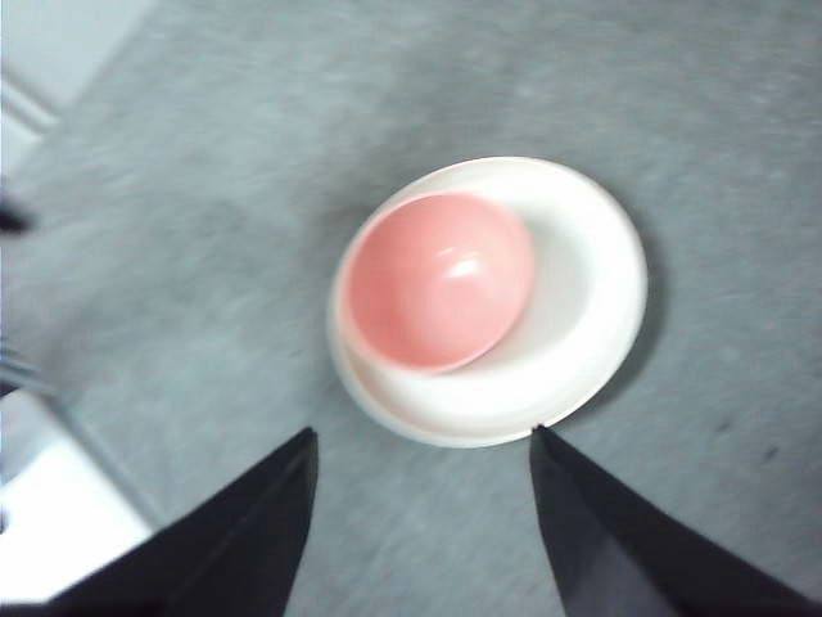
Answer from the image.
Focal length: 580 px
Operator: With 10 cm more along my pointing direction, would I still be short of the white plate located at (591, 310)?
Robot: yes
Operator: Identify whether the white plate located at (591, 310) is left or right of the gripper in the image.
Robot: right
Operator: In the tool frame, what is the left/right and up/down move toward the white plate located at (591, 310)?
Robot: right 10.2 cm / down 5.7 cm
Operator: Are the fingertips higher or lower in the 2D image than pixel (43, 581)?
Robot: higher
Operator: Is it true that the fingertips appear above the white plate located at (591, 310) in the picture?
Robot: no
